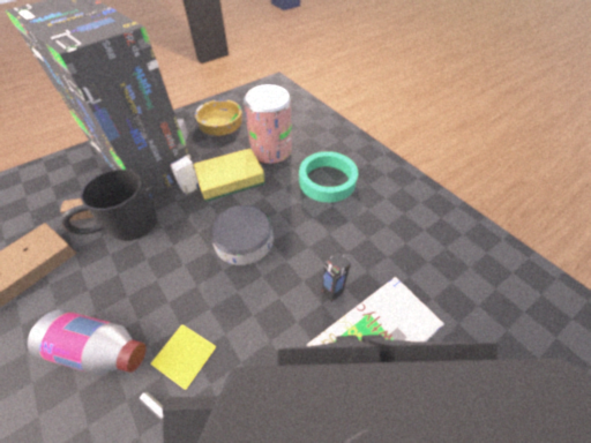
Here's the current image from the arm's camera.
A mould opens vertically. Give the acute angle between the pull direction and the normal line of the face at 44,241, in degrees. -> about 0 degrees
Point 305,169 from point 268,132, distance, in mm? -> about 84 millimetres
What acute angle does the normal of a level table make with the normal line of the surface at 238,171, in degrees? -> about 1 degree
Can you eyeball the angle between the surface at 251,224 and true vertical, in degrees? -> about 90 degrees
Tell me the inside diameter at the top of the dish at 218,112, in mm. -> about 84 millimetres
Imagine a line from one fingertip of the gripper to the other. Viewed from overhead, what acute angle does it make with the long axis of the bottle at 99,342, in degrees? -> about 15 degrees
